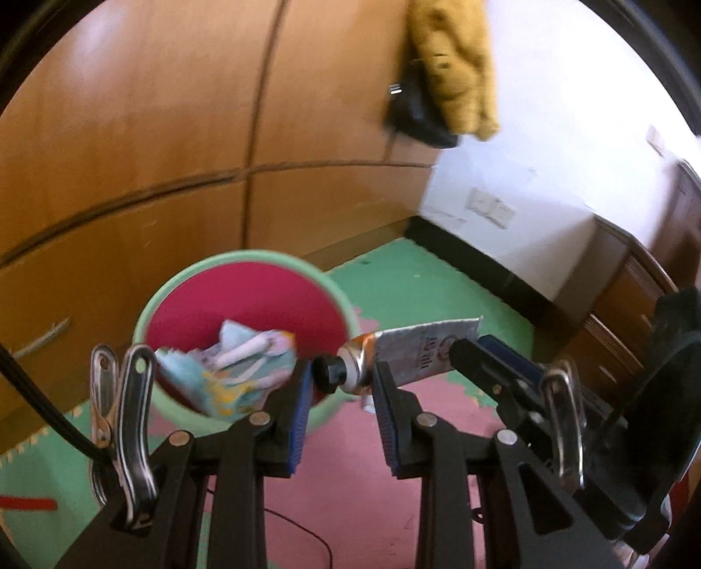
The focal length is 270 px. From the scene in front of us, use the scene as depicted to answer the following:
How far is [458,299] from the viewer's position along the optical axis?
0.859 metres

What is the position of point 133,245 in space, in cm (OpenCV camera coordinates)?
(-26.5, -6.8, 26.7)

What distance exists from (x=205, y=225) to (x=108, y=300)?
18.2cm

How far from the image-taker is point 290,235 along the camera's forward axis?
1.721ft

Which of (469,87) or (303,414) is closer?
(303,414)

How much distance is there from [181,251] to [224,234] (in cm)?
7.7

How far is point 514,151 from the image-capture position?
0.691 metres

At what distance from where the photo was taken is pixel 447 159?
2.857 ft

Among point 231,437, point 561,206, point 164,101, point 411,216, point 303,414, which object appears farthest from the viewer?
point 411,216

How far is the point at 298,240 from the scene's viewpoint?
0.554 metres

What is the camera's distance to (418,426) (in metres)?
0.074

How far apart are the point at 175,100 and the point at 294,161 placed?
0.784 ft

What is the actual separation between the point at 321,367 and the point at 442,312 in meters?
0.737

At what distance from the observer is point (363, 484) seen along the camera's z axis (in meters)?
0.370

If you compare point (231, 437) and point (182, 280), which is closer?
point (231, 437)

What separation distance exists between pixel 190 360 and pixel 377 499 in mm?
367

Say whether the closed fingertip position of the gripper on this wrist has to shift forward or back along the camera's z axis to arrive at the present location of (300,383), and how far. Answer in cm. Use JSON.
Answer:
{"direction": "back", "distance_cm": 2.9}

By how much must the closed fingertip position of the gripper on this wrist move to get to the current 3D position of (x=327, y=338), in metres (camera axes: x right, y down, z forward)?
(-0.015, 0.016, 0.215)

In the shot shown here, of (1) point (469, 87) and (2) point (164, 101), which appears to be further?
(1) point (469, 87)

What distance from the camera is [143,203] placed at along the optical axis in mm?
252

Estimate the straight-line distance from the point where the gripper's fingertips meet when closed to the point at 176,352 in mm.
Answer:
187

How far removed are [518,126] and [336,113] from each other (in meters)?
0.728

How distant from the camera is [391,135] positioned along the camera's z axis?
563 mm

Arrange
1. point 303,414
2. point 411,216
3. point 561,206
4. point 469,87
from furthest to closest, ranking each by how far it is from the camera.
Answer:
1. point 411,216
2. point 561,206
3. point 469,87
4. point 303,414

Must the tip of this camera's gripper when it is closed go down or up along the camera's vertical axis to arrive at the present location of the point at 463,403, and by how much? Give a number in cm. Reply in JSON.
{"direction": "down", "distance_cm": 20.7}

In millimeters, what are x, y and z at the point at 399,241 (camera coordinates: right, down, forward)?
(249, -234, 1072)

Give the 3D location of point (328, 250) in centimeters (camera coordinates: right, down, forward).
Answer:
(-2.8, -12.9, 71.7)
